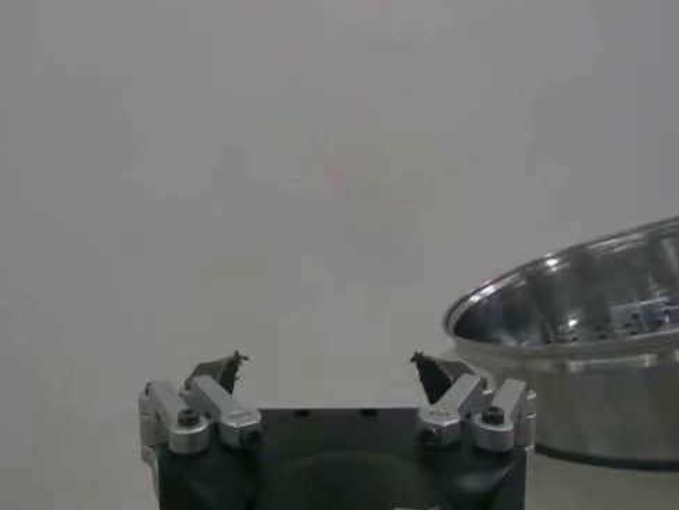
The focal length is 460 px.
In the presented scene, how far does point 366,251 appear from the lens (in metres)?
0.633

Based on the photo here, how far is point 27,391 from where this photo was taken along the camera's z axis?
55.1 centimetres

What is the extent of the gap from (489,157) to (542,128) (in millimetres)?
89

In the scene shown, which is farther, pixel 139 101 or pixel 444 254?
pixel 444 254

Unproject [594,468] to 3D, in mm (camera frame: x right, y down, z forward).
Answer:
(153, 129, 288)

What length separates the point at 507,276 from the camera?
46.9cm

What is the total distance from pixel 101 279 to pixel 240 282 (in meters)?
0.176

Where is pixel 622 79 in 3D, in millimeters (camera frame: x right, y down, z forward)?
(402, -251, 686)

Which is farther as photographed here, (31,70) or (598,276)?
(31,70)

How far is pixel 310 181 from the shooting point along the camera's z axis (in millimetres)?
616

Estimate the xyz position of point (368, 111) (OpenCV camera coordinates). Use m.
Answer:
(0.039, -0.194, 0.627)

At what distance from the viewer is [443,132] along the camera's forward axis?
0.646m

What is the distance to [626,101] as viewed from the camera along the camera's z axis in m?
0.688

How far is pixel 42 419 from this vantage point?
0.556 m

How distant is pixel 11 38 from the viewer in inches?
21.05

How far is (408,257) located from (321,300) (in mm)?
134

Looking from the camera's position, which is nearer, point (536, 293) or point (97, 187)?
point (536, 293)

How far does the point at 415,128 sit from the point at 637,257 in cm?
31.0

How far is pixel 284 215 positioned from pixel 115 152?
0.230 meters

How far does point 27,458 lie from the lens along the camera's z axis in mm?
553

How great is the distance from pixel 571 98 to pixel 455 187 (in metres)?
0.211
